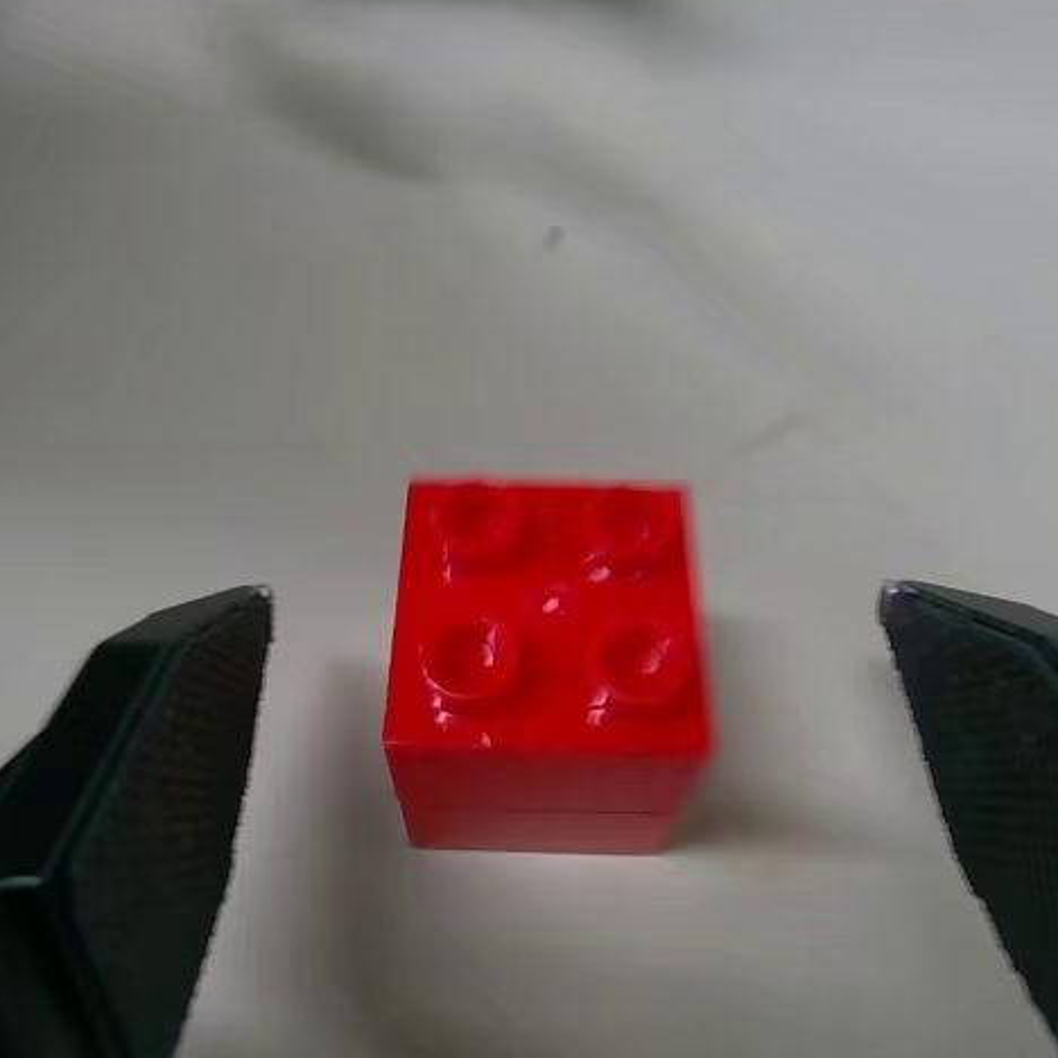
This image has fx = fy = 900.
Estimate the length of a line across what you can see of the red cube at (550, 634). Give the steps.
Real span ≈ 4.6 cm
Edges: (544, 852), (555, 481)
Span in the image = √((555 - 544)² + (852 - 481)²) = 371 px
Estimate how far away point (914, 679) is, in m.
0.094
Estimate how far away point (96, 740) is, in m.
0.065
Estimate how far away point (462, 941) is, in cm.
11.0
